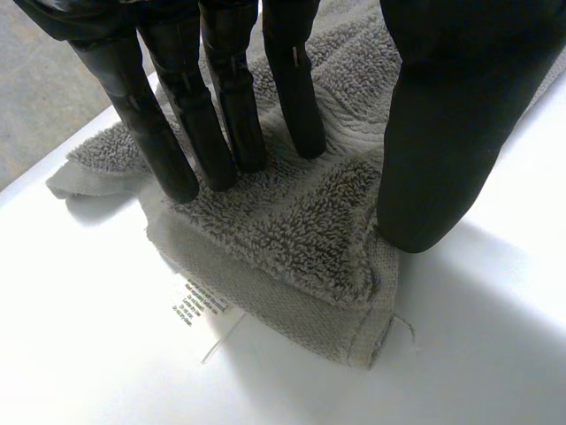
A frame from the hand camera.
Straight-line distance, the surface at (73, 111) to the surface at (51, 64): 7.6 centimetres.
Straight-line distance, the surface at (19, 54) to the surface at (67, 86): 7.2 centimetres.
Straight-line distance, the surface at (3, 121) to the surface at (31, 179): 11.3 centimetres.
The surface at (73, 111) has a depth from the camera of 59.1 centimetres.
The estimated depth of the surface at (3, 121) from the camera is 55.2 centimetres.
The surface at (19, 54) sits 53.0 centimetres from the camera.
